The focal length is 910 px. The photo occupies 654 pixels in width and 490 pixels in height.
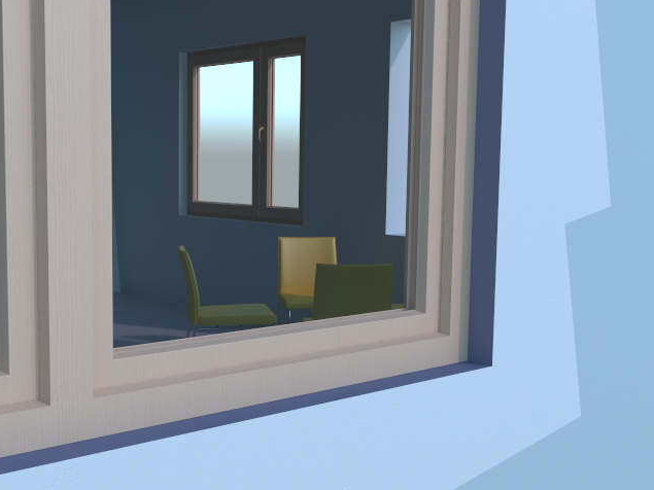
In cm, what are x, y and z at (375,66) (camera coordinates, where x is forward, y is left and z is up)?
(556, -29, 108)

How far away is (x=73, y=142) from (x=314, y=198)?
15.4ft

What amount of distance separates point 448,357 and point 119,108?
632 centimetres

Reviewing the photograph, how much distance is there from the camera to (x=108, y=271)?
140 cm

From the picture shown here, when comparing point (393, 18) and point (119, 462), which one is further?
point (393, 18)

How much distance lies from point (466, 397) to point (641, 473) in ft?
2.68

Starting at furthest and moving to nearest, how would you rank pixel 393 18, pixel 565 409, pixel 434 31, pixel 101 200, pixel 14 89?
pixel 393 18 → pixel 565 409 → pixel 434 31 → pixel 101 200 → pixel 14 89

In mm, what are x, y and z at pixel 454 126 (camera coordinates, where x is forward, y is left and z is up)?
(1906, -264, 246)

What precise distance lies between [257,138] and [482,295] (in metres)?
4.62

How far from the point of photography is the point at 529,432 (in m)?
2.06

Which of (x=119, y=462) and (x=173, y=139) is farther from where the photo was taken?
(x=173, y=139)

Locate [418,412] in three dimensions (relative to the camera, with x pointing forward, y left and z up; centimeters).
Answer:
(179, -18, -33)

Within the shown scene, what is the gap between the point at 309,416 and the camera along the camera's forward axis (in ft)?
5.22

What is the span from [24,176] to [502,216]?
3.34 feet

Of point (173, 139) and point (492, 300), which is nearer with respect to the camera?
point (492, 300)

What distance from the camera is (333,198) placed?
5.88 m

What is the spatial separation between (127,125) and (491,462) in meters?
6.25

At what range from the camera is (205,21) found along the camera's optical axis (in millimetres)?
6803

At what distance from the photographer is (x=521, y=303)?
1997mm

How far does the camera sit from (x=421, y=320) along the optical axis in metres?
1.92

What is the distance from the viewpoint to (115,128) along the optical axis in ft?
25.7

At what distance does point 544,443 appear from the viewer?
2.10 meters

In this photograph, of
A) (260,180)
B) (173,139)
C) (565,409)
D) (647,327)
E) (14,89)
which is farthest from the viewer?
(173,139)
